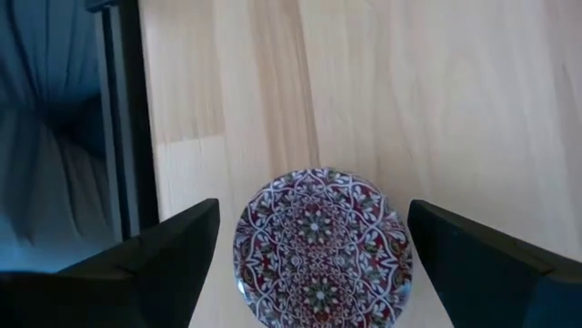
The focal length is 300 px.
I want to know how far the round patterned disc is from the camera. Measure in m. Leave out the unit.
Answer: 0.10
